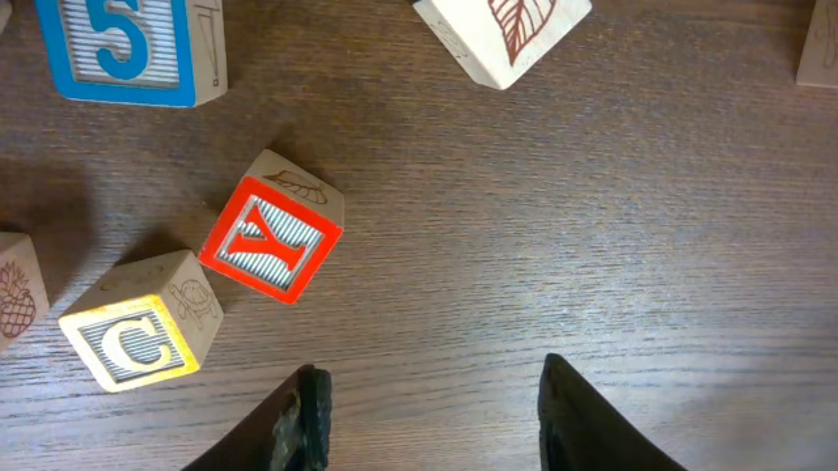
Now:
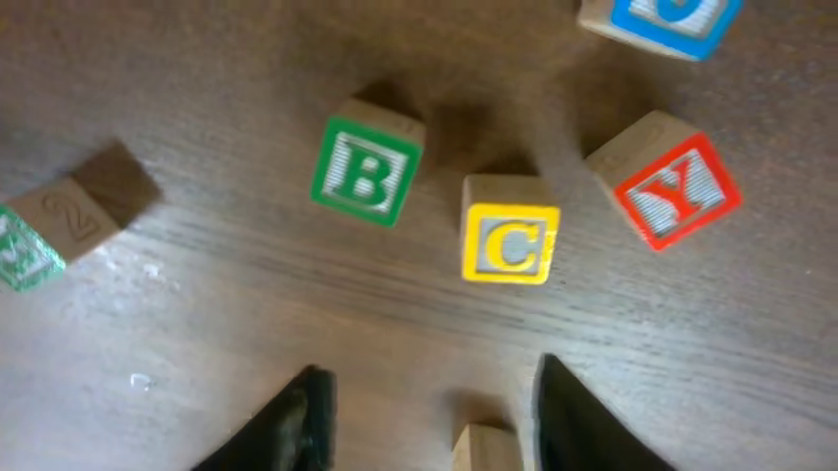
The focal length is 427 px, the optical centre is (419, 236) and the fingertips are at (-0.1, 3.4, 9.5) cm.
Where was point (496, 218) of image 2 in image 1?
[96, 323]
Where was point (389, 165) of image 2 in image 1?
out of view
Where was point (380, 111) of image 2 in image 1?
out of view
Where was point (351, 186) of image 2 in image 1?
out of view
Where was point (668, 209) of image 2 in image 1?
[275, 261]
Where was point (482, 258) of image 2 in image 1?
[113, 367]
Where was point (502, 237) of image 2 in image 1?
[117, 340]
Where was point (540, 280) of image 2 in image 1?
[192, 368]
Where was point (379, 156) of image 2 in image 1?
out of view
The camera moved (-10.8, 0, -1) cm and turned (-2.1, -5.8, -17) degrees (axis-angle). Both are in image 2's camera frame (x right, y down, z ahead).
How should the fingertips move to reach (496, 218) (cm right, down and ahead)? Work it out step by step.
Same point in image 1: (96, 323)
Lens distortion: small
Without the rotation = (96, 323) rotated by (2.1, 5.8, 17) degrees = (152, 217)
Disparity in x = 152 − 496 = -344 px
Pixels from centre = 152 − 419 = -267 px
Depth = (focal length × move right − pixels from centre × move ahead) / disparity = (427 × (-10.8) − (-267) × (-1)) / (-344) = (-4611.6 − 267) / (-344) = -4878.6 / (-344) = 14.2 cm
Right of the camera = (x − centre x) × depth / focal length = (496 − 419) × 14.2 / 427 = 2.6 cm
Down from the camera = (y − centre y) × depth / focal length = (218 − 236) × 14.2 / 427 = -0.6 cm
From the fingertips = (right, down, depth) − fingertips = (2.6, -0.6, 14.2) − (-0.1, 3.4, 9.5) = (2.7, -4.0, 4.7) cm
Between the fingers? no
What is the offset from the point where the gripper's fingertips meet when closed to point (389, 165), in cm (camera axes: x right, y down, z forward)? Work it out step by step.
Same point in image 1: out of view, so can't triangulate
Depth by eye ≈ 13.4 cm
Right of the camera = (x − centre x) × depth / focal length = (389 − 419) × 13.4 / 427 = -0.9 cm
Down from the camera = (y − centre y) × depth / focal length = (165 − 236) × 13.4 / 427 = -2.2 cm
From the fingertips = (right, down, depth) − fingertips = (-0.9, -2.2, 13.4) − (-0.1, 3.4, 9.5) = (-0.8, -5.6, 3.9) cm
Between the fingers? no
